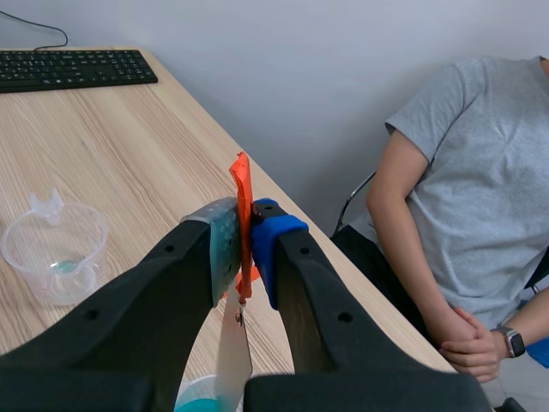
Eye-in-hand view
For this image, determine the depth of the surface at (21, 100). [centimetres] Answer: roughly 56.8 cm
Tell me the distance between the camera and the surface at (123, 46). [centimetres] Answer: roughly 80.1 cm
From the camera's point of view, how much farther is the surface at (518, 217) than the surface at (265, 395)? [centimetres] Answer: roughly 63.8 cm
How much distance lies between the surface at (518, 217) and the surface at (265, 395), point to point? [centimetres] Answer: roughly 80.6 cm
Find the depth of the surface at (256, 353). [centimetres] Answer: roughly 40.6 cm
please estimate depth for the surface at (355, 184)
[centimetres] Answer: roughly 110.0 cm
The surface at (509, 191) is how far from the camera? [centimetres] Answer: roughly 67.8 cm
